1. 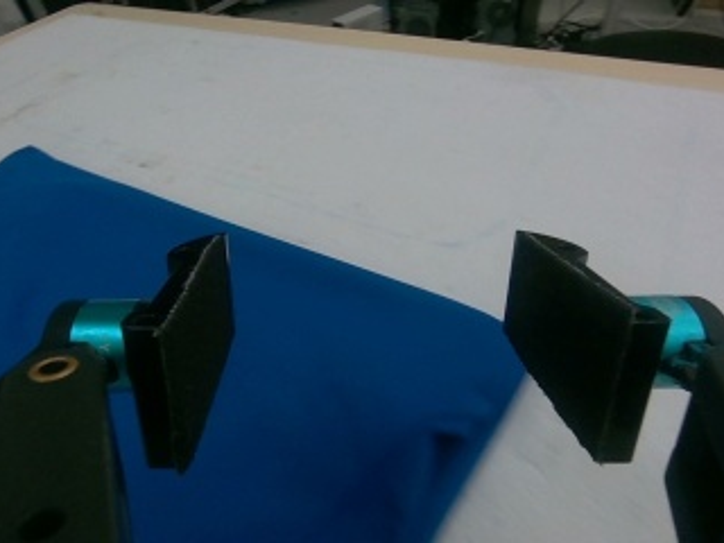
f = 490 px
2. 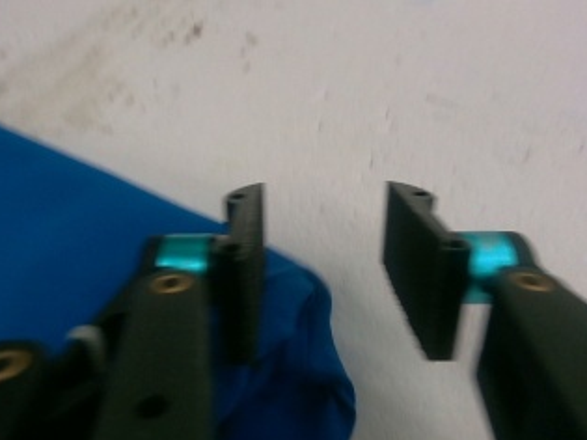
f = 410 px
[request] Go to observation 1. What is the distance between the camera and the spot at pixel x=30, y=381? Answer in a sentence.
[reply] The spot at pixel x=30, y=381 sits about 6.1 centimetres away.
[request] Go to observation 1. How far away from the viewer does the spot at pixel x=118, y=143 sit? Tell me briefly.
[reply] Roughly 34.4 centimetres from the viewpoint.
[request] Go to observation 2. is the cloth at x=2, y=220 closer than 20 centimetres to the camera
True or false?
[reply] true
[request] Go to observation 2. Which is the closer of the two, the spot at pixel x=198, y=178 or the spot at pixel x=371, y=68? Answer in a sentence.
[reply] That's the spot at pixel x=198, y=178.
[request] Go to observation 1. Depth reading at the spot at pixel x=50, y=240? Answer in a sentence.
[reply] The spot at pixel x=50, y=240 sits about 26.2 centimetres away.
